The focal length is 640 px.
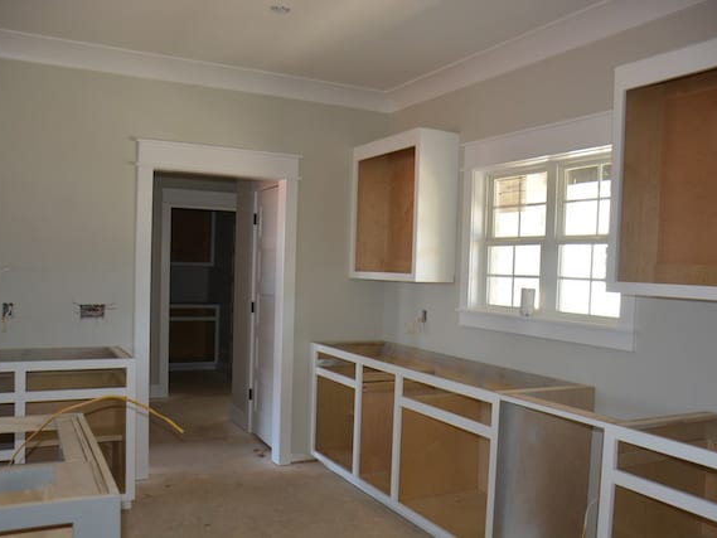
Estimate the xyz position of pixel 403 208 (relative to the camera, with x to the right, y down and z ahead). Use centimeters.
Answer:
(32, -42, 445)

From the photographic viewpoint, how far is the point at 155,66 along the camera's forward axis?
422 cm

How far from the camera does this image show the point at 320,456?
15.2 feet

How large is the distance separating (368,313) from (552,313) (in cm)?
178

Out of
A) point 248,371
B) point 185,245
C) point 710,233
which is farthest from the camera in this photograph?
point 185,245

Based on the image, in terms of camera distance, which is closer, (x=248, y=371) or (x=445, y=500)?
(x=445, y=500)

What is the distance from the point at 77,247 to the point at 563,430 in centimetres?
311

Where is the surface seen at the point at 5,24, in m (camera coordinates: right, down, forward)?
(-2.03, -1.40, 3.67)

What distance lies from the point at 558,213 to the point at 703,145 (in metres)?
1.15

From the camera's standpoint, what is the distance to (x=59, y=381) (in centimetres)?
357

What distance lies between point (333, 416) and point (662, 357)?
2341 mm

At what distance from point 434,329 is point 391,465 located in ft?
3.49

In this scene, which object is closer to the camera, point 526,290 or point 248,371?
point 526,290

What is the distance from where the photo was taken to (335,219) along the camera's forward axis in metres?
4.90

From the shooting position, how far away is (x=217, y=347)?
860 centimetres

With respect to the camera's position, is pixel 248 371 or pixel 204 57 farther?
pixel 248 371

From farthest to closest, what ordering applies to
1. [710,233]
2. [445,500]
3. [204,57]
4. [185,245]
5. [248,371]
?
1. [185,245]
2. [248,371]
3. [204,57]
4. [445,500]
5. [710,233]

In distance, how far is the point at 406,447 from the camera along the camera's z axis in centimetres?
365

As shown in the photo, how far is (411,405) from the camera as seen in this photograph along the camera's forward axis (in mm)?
3578

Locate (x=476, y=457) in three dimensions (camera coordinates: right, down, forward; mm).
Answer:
(658, 1049, 3522)

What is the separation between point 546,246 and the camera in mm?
3606

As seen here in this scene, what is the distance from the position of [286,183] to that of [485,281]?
1659 millimetres

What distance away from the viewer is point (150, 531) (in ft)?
11.5
